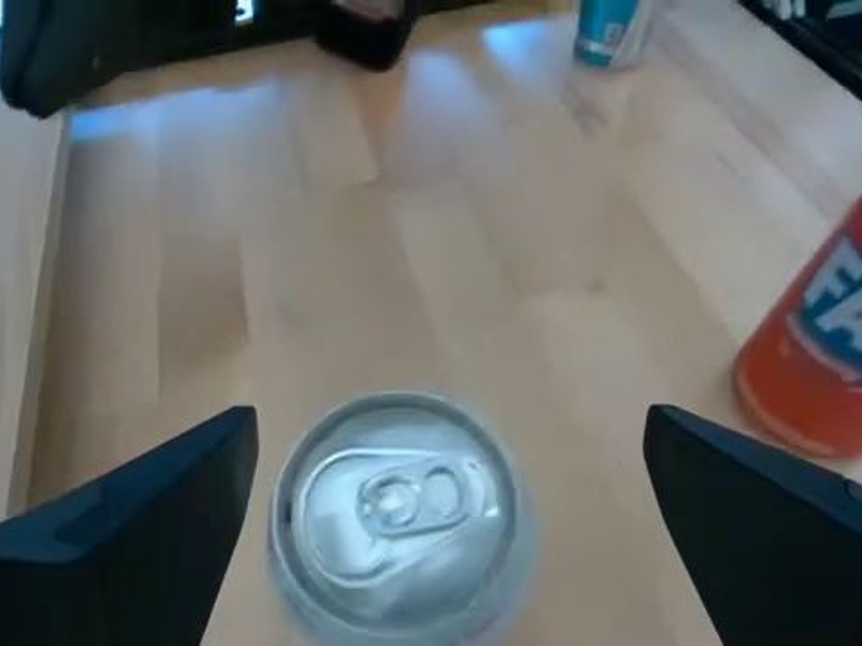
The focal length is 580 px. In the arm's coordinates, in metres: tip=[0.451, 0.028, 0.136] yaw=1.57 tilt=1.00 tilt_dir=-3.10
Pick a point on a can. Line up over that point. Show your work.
Can: pixel (846, 357)
Spot straight below the gripper: (443, 604)
Error right in the picture ≈ 0.143 m
Error up in the picture ≈ 0.060 m
Picture right, in the arm's axes = (cos(yaw), sin(yaw)) = (cos(1.57), sin(1.57)) = (0.001, 1.000)
Picture up, in the arm's axes = (-sin(yaw), cos(yaw)) = (-1.000, 0.001)
Move = error right * picture right + error up * picture up = 0.143 * (0.001, 1.000) + 0.060 * (-1.000, 0.001) = (-0.060, 0.143) m
Target = tip + move = (0.451, 0.028) + (-0.060, 0.143) = (0.391, 0.171) m
Length of the move = sqrt((-0.060)^2 + 0.143^2) = 0.155 m
Lined up before the move (within 0.02 m)? 0.155 >= 0.02, so no
